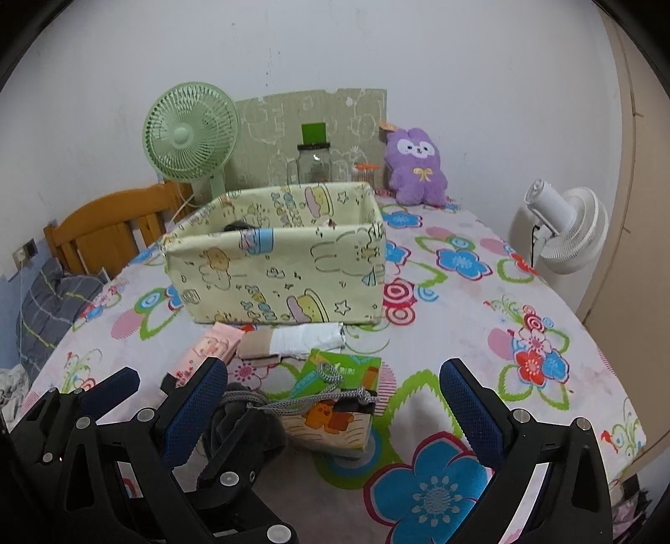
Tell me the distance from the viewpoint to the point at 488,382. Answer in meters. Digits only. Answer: 0.171
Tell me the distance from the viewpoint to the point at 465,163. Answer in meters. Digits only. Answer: 0.609
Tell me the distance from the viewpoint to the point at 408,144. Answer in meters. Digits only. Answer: 0.521
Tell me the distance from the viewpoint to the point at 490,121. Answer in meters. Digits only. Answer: 0.526
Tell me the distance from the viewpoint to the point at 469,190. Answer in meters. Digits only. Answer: 0.655
